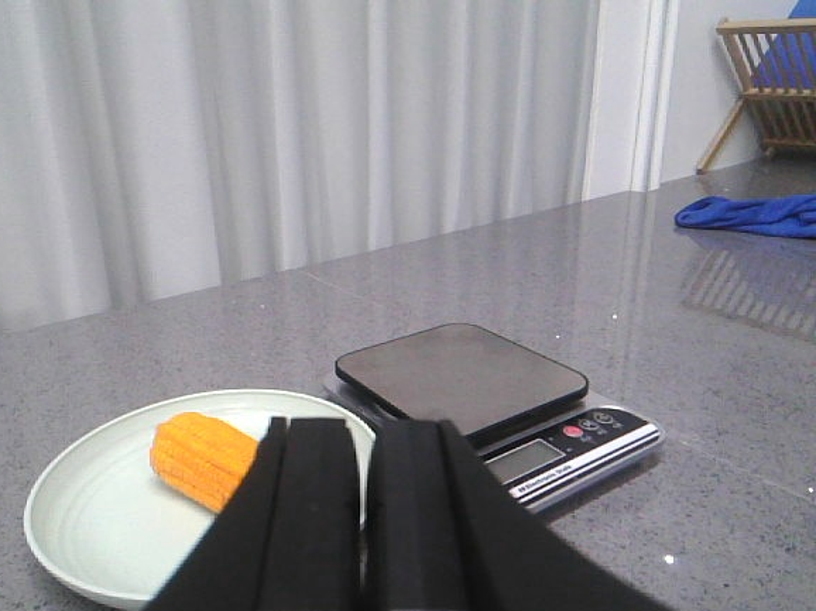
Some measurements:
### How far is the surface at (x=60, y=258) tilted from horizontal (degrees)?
Around 87°.

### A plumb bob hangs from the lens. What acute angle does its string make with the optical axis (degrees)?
Around 70°.

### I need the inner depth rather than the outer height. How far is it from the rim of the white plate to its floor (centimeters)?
Around 2.4 cm.

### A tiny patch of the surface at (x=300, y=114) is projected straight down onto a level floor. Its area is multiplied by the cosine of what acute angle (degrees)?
Around 87°.

